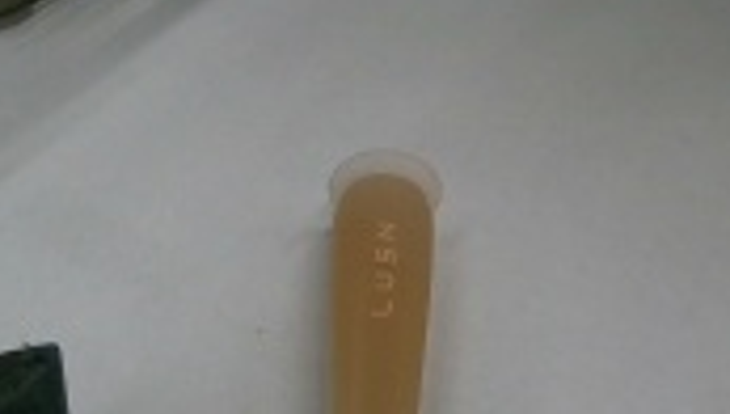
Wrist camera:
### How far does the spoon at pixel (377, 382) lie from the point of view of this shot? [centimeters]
The spoon at pixel (377, 382) appears at a camera distance of 13.8 cm.

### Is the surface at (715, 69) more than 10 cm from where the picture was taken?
yes

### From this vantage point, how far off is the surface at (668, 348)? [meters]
The estimated depth of the surface at (668, 348) from the camera is 0.159 m.

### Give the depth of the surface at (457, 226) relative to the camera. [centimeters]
The camera sees the surface at (457, 226) at a depth of 18.0 cm.

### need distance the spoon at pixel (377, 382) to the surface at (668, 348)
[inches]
The 3D distance between the spoon at pixel (377, 382) and the surface at (668, 348) comes to 2.2 in.

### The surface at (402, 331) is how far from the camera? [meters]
The surface at (402, 331) is at a depth of 0.145 m.

